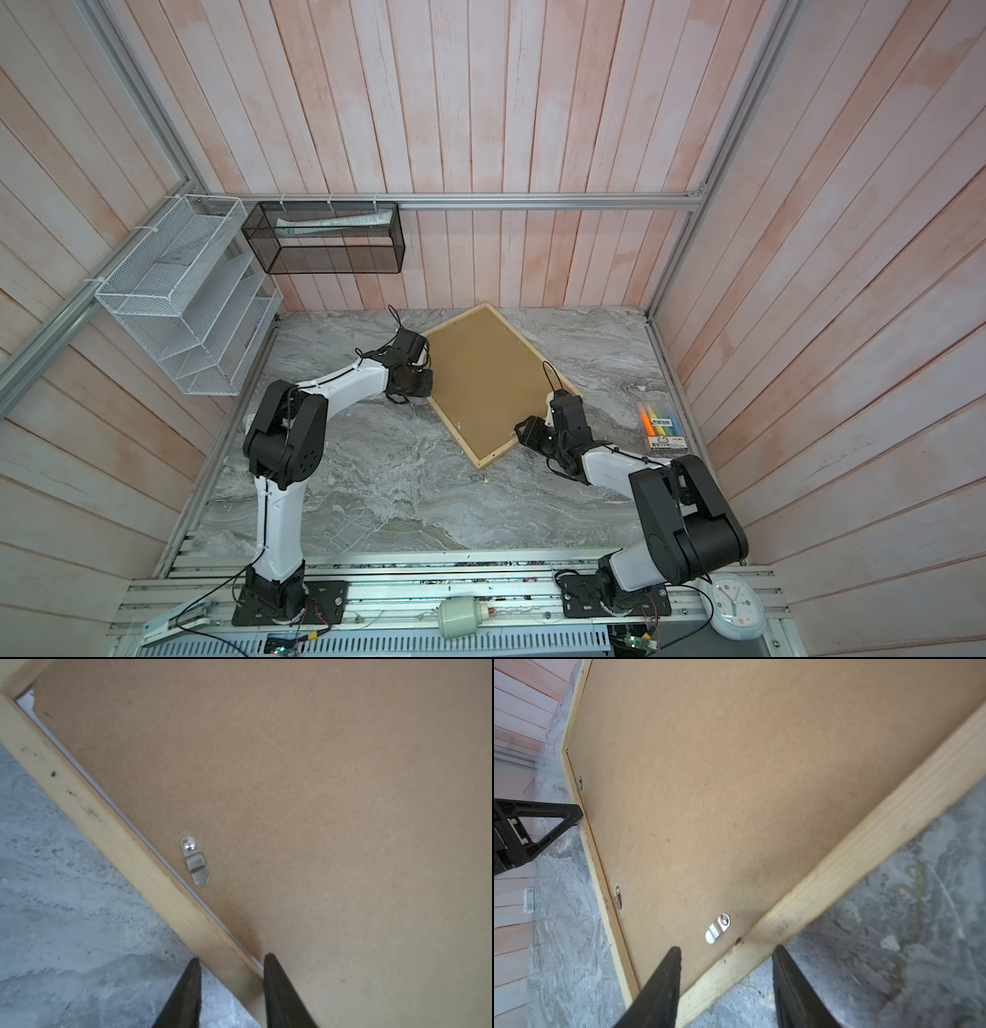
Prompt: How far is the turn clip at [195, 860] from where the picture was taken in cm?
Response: About 10.8 cm

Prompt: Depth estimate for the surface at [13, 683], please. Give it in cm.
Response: About 9.6 cm

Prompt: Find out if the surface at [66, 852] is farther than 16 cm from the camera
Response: No

